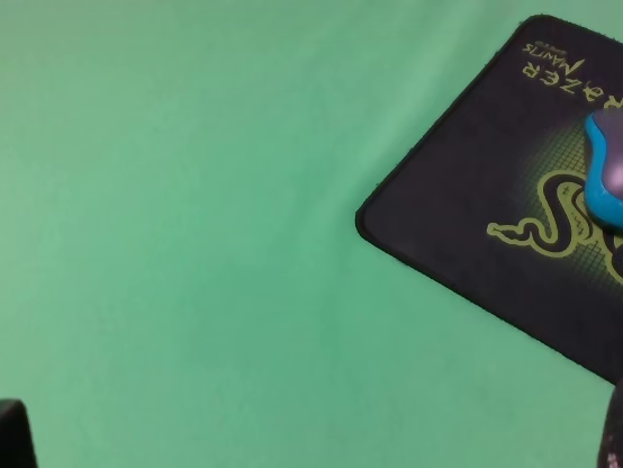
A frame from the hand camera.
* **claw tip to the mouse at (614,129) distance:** 37.3 cm
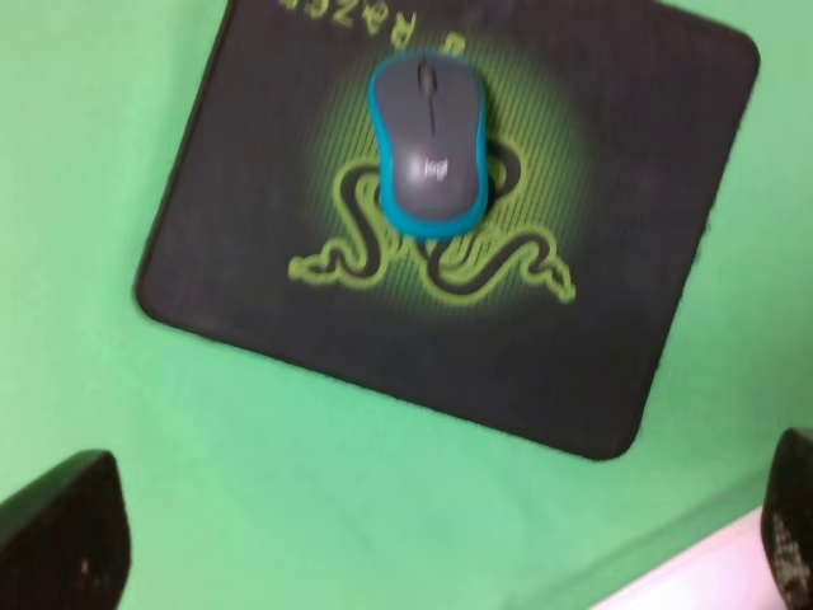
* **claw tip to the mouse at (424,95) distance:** 29.1 cm
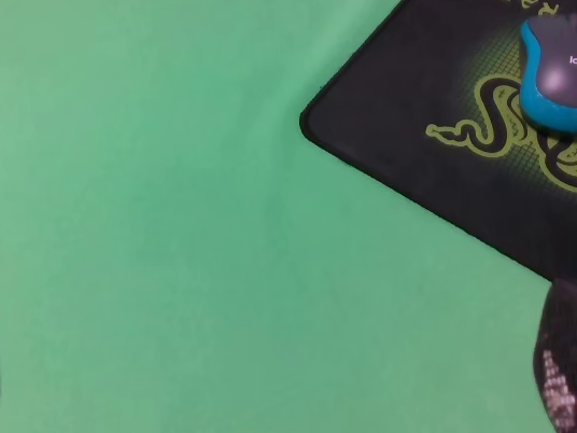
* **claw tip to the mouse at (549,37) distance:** 37.1 cm
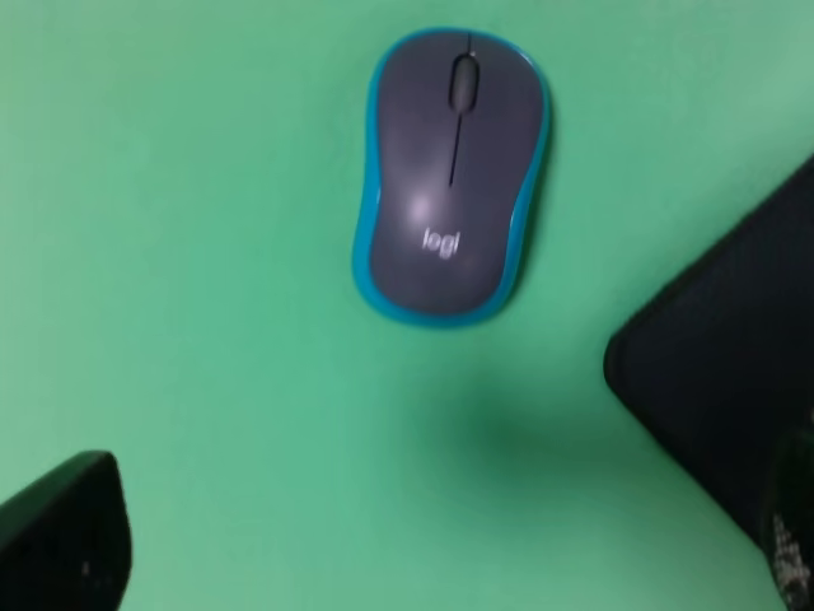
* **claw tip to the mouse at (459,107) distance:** 15.0 cm
